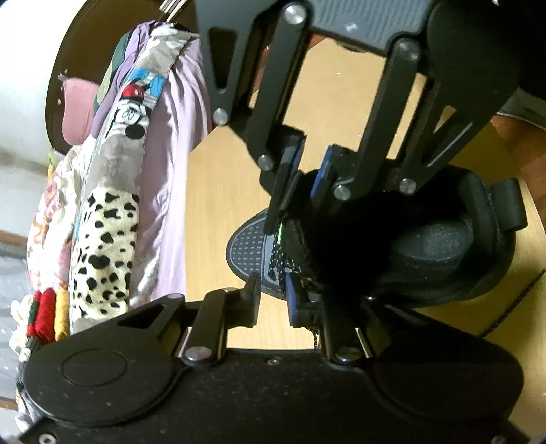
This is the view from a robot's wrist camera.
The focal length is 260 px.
For pixel [317, 183] versus pixel [130, 285], closer to the camera is pixel [317, 183].
The estimated depth of pixel [66, 116] from the camera is 1221 mm.
Pixel [80, 175] has a depth from the camera of 1130 mm.
The distance of pixel [234, 120] from pixel [235, 228] is about 283 mm.
From the look of it, pixel [201, 185] is 476 mm from the camera.
The camera sees pixel [234, 120] at a depth of 100 mm.
The camera sees pixel [235, 228] at a depth of 375 mm.
